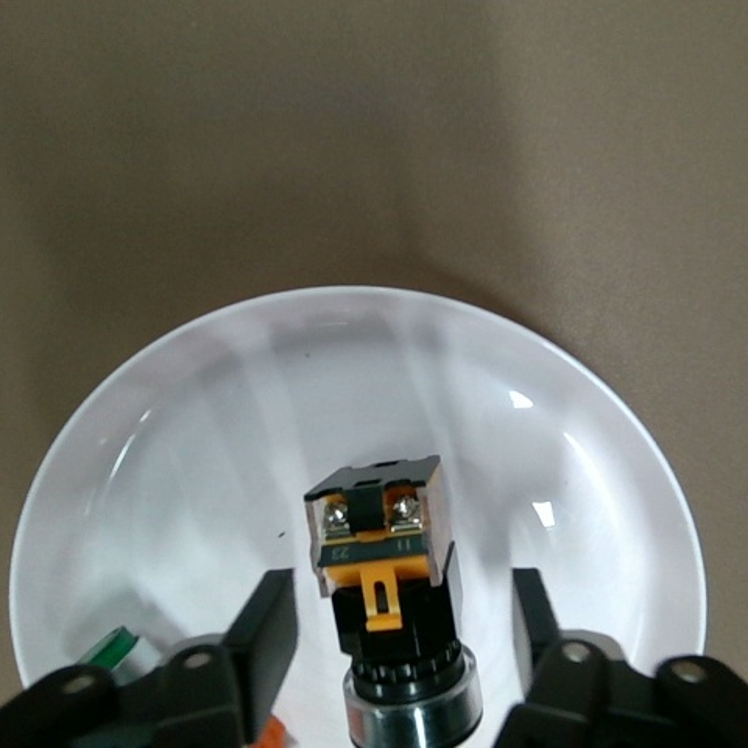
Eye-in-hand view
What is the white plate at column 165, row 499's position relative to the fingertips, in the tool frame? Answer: Approximately 0.067 metres left, 0.024 metres up and 0.010 metres forward.
